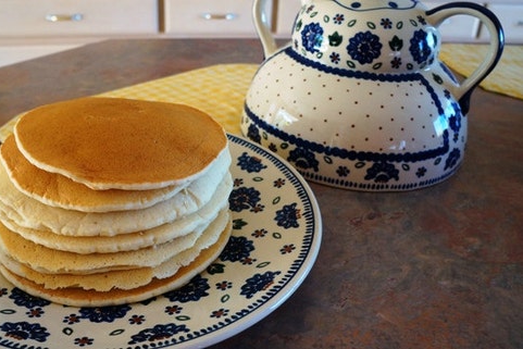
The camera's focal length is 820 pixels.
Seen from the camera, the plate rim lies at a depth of 45.2 centimetres.
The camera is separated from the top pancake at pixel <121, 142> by 51.5 centimetres.
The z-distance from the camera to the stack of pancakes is 48.2 centimetres.
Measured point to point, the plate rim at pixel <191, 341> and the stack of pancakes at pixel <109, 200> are 9.6 centimetres apart.
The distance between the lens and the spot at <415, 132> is 60.5 centimetres.
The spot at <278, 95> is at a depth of 64.1 centimetres.
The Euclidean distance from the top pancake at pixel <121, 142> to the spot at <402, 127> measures 21.6 centimetres.
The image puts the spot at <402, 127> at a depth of 60.2 centimetres.
